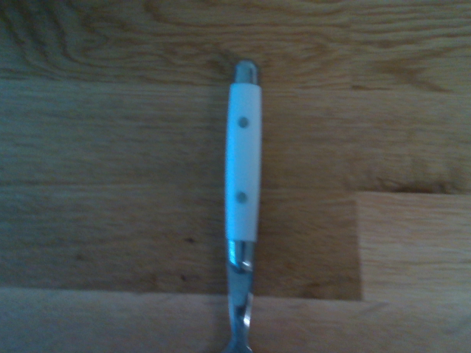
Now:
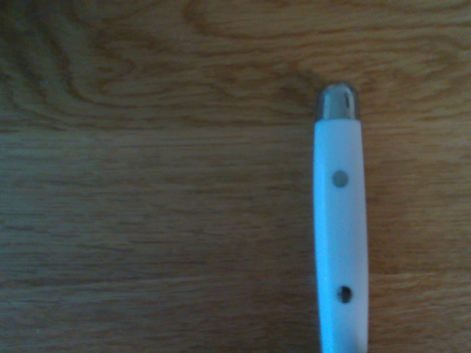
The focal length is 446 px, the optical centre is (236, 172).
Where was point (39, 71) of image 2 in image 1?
[43, 39]
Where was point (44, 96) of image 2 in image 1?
[45, 57]
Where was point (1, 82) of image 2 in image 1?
[16, 46]
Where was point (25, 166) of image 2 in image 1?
[29, 104]
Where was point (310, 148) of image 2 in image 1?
[225, 103]
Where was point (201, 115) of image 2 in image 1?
[152, 76]
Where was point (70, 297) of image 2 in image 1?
[56, 193]
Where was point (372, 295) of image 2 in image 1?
[258, 201]
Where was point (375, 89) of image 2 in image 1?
[271, 65]
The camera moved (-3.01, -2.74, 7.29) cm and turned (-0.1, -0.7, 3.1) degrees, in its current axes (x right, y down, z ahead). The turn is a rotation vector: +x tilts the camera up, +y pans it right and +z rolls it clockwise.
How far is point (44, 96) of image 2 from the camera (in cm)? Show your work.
In image 1: (45, 57)
Lens distortion: small
Corrected for the turn = (45, 57) rotated by (0.1, 0.7, -3.1) degrees = (45, 67)
Shift in y = 67 − 96 = -29 px
Pixels from centre = 67 − 172 = -105 px
Depth = (focal length × move down − pixels from centre × move ahead) / shift = (446 × (-2.74) − (-105) × 7.29) / (-29) = (-1222.04 − (-765.45)) / (-29) = -456.59 / (-29) = 15.7 cm
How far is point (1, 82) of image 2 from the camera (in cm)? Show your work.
In image 1: (16, 46)
Lens distortion: small
Corrected for the turn = (16, 46) rotated by (0.1, 0.7, -3.1) degrees = (16, 58)
Shift in y = 58 − 82 = -24 px
Pixels from centre = 58 − 172 = -114 px
Depth = (focal length × move down − pixels from centre × move ahead) / shift = (446 × (-2.74) − (-114) × 7.29) / (-24) = (-1222.04 − (-831.06)) / (-24) = -390.98 / (-24) = 16.3 cm
